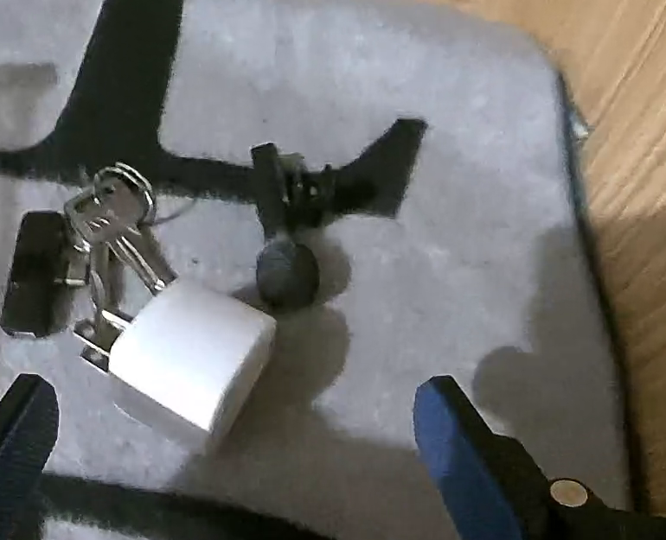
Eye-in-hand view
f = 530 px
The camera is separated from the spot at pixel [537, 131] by 22.3 cm.
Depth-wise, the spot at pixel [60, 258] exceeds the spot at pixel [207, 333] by 3.1 cm.
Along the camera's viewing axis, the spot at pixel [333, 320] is 16.9 cm out.
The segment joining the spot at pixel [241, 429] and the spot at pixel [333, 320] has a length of 4.6 cm.
